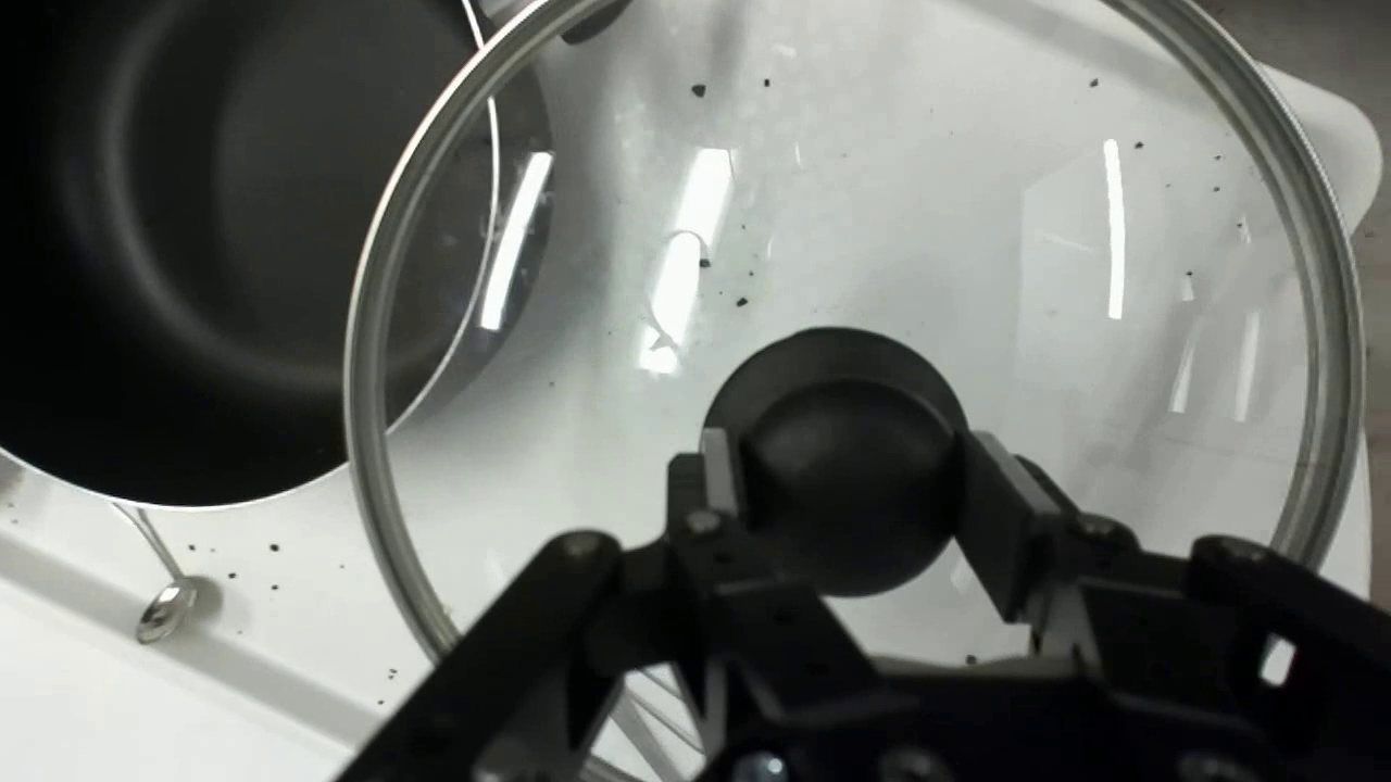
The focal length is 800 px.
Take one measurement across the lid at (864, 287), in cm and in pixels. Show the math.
True span ≈ 24.2 cm
Edge pixels: (349, 342), (1343, 237)
Span in pixels = √((1343 − 349)² + (342 − 237)²) = 1000 px
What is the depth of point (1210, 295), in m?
0.327
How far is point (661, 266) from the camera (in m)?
0.354
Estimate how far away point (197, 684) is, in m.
0.423
